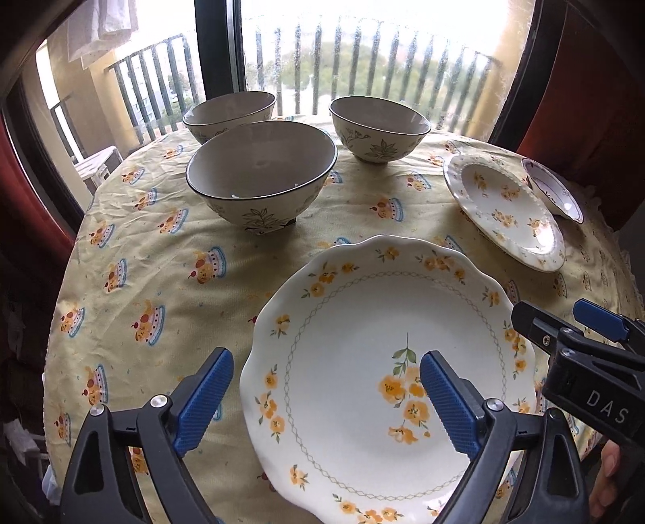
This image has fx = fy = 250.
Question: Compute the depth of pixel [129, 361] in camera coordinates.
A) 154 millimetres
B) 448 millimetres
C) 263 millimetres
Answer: A)

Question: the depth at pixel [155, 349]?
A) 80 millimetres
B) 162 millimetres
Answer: B)

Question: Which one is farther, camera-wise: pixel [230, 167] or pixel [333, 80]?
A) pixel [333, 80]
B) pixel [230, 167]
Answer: A)

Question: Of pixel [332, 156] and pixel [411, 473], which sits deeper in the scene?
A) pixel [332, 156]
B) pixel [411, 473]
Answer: A)

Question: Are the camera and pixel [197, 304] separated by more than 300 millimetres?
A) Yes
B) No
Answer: B)

